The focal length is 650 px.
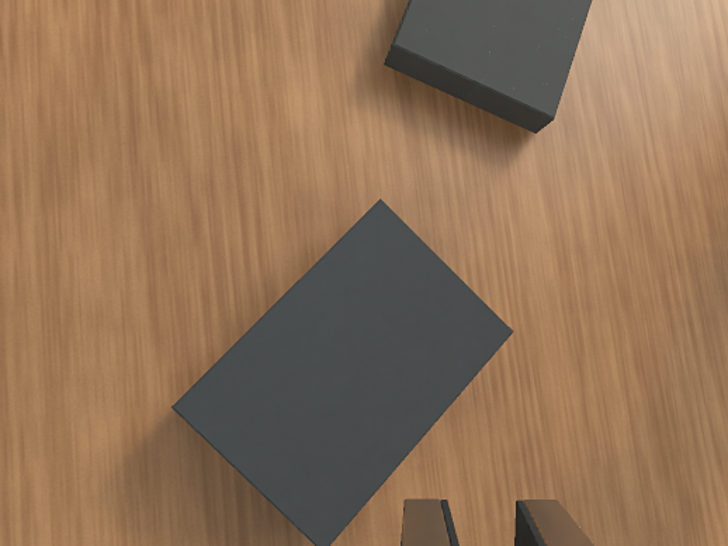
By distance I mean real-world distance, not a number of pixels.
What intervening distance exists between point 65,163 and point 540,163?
219 millimetres

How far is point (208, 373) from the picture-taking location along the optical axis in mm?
246

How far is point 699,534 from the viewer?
1.007 feet

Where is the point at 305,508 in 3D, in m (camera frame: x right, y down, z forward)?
(-0.022, 0.089, 0.246)

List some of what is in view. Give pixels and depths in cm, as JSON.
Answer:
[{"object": "box", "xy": [345, 375], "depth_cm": 25.6}]

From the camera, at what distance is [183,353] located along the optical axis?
0.901 feet

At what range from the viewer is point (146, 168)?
0.283m

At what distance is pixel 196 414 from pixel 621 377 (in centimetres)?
19.9

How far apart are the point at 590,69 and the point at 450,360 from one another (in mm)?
177

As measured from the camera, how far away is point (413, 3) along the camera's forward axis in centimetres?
29.6

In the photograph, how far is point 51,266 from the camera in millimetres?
270

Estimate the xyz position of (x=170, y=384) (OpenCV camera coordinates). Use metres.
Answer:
(-0.080, 0.047, 0.272)

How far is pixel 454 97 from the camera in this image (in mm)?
316

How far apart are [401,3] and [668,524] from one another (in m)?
0.281

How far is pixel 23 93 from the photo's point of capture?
0.911 ft
